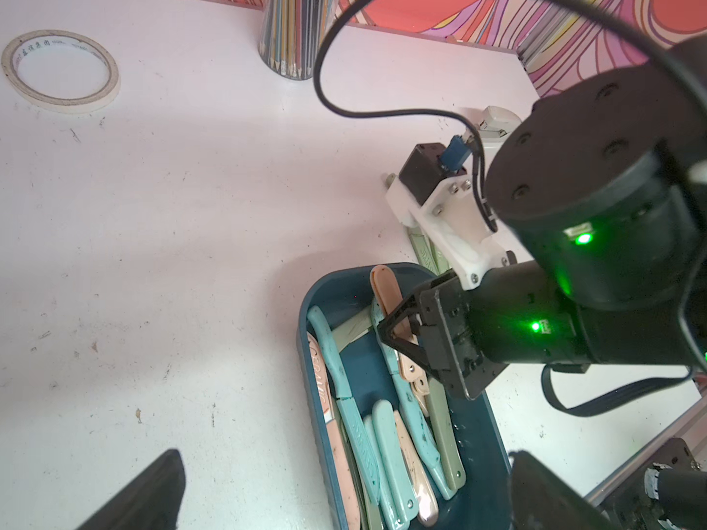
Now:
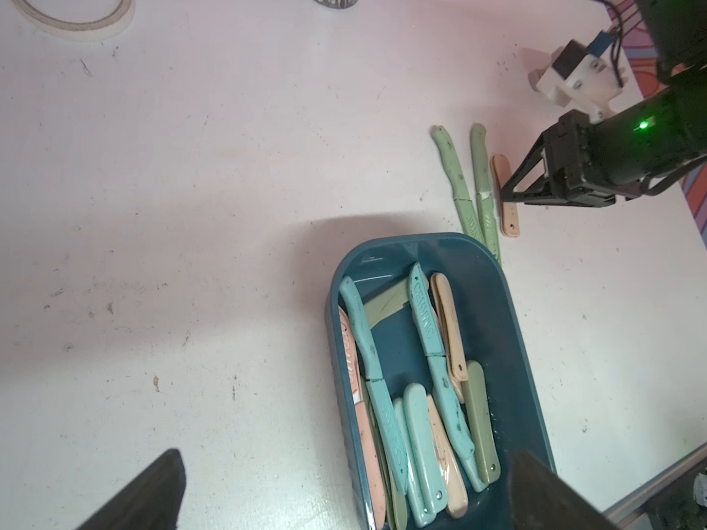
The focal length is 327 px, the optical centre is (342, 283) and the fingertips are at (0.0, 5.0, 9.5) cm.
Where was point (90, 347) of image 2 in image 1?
[75, 384]
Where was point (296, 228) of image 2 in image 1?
[268, 266]
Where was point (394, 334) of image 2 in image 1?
[361, 357]
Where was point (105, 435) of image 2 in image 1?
[89, 469]
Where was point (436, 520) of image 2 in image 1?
out of view
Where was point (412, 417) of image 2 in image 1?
[381, 431]
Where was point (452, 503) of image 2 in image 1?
[423, 511]
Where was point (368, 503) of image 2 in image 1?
[343, 516]
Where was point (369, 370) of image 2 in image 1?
[339, 389]
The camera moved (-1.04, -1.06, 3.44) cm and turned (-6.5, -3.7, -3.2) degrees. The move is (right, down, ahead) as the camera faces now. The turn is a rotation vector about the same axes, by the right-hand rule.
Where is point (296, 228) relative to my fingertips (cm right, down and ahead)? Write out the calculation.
Match in image 1: (268, 266)
Lens distortion: small
Corrected for the turn = (268, 266) rotated by (6.5, 3.7, 3.2) degrees = (291, 225)
Shift in x = 291 - 296 = -5 px, too small to triangulate
Estimated depth ≈ 30.3 cm
Right of the camera ≈ -4.2 cm
Down from the camera ≈ -4.8 cm
Offset = (right, down, depth) - fingertips = (-4.2, -4.8, 30.3) - (0.0, 5.0, 9.5) = (-4.2, -9.8, 20.8) cm
Between the fingers? no
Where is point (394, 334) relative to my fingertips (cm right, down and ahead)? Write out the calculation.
Match in image 1: (361, 357)
Lens distortion: small
Corrected for the turn = (361, 357) rotated by (6.5, 3.7, 3.2) degrees = (379, 321)
Shift in x = 379 - 394 = -15 px
Pixels from centre = 379 - 342 = 37 px
Depth = (focal length · move right - pixels from centre · move ahead) / shift = (327 · (-1.04) - 37 · 3.44) / (-15) = (-340.08 - 127.28) / (-15) = -467.36 / (-15) = 31.2 cm
Right of the camera ≈ 5.0 cm
Down from the camera ≈ 4.6 cm
Offset = (right, down, depth) - fingertips = (5.0, 4.6, 31.2) - (0.0, 5.0, 9.5) = (5.0, -0.4, 21.7) cm
Between the fingers? no
